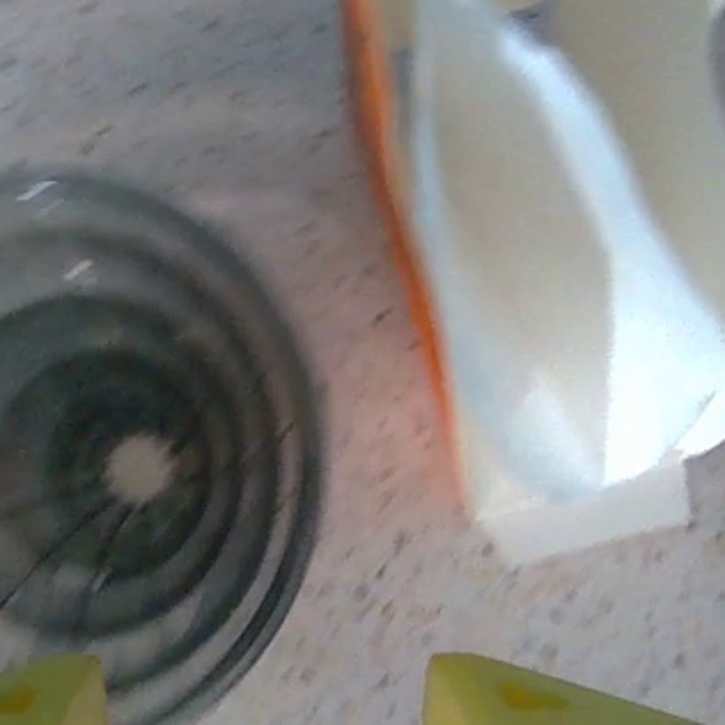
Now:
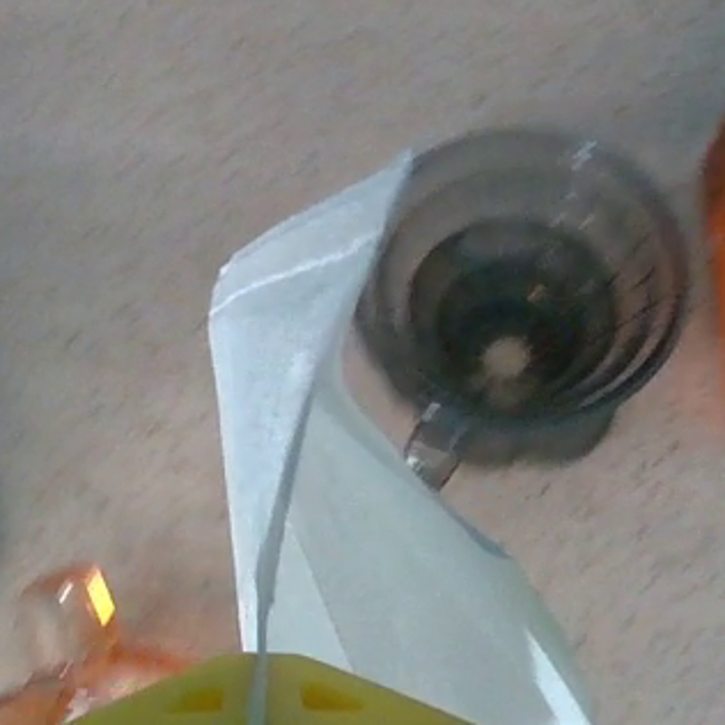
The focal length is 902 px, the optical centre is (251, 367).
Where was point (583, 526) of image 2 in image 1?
[303, 696]
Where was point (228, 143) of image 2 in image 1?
out of view
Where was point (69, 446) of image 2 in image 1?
out of view
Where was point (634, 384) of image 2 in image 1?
[264, 624]
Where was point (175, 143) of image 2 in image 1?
out of view
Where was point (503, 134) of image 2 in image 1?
out of view
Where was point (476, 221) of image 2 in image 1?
out of view
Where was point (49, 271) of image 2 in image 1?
out of view
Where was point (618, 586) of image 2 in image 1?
out of view
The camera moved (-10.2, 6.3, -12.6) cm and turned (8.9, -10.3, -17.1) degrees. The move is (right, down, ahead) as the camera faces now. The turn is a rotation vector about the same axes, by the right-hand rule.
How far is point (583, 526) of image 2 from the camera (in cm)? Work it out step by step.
In image 1: (303, 696)
Lens distortion: small
Corrected for the turn = (303, 696) rotated by (-8.9, 10.3, 17.1) degrees = (345, 898)
Disparity in y = 898 - 526 = 372 px
Pixels from centre = 898 - 367 = 531 px
Depth = (focal length × move down - pixels from centre × move ahead) / disparity = (902 × 6.3 - 531 × (-12.6)) / 372 = (5682.6 - (-6690.6)) / 372 = 12373.2 / 372 = 33.3 cm
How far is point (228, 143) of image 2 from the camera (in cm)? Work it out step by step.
In image 1: out of view, so can't triangulate
Estimated depth ≈ 42.5 cm
